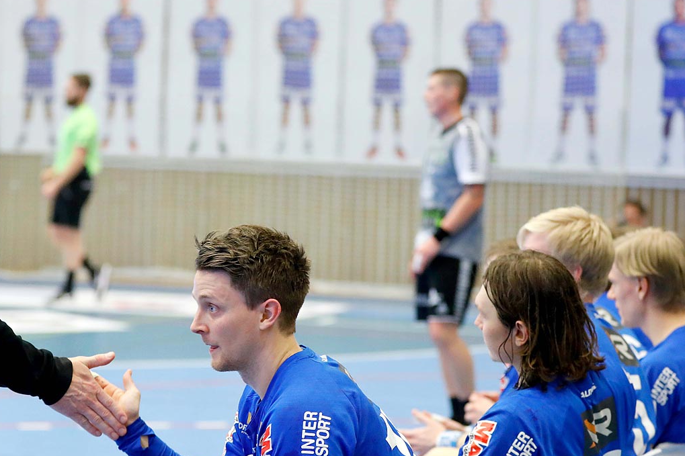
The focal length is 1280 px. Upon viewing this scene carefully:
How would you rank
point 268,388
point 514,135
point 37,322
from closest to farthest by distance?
point 268,388
point 37,322
point 514,135

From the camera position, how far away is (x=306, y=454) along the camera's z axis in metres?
2.27

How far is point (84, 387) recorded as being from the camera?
2854 mm

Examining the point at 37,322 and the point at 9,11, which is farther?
the point at 9,11

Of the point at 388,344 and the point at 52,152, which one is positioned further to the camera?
the point at 52,152

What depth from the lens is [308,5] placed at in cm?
1598

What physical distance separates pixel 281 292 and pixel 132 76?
14348mm

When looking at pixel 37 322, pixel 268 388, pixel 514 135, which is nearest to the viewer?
pixel 268 388

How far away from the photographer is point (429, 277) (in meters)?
7.51

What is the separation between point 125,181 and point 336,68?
318 cm

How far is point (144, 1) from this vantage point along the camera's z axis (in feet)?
54.1

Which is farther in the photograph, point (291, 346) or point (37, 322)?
point (37, 322)

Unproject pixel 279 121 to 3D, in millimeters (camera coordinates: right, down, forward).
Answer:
(-783, -1334, 16050)

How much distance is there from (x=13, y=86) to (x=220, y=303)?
49.5ft

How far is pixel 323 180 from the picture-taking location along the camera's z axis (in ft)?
52.6

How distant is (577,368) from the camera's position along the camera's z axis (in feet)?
9.63

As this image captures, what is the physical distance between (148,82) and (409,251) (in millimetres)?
4024

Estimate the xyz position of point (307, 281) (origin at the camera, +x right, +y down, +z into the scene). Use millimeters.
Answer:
(-74, 112, 2706)

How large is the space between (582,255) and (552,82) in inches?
460

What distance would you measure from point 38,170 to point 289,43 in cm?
374

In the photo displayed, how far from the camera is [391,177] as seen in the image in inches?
622

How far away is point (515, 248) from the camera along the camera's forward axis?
397 centimetres

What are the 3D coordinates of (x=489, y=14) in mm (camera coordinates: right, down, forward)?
(1742, -2533, 15421)
